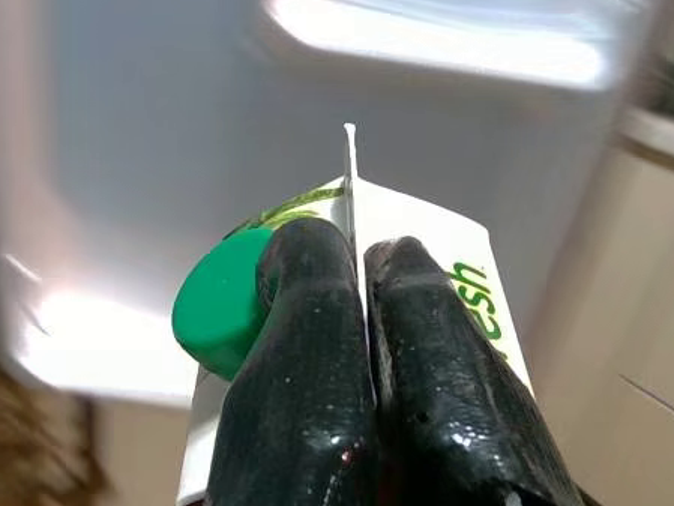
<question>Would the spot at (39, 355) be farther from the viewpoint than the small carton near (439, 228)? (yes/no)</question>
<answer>Yes</answer>
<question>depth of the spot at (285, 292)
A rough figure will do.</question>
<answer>7 cm</answer>
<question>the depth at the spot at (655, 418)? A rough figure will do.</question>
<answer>96 cm</answer>
